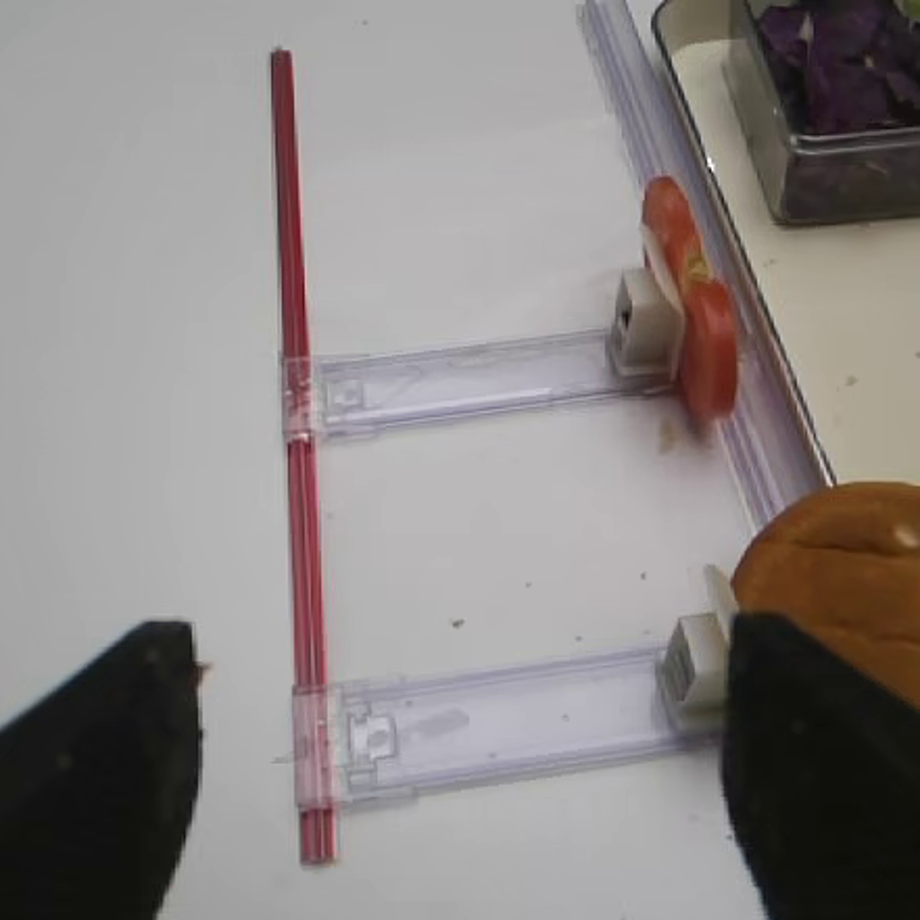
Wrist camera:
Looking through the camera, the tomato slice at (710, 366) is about 34.9 cm away.
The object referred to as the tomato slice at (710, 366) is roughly 4.9 cm long.
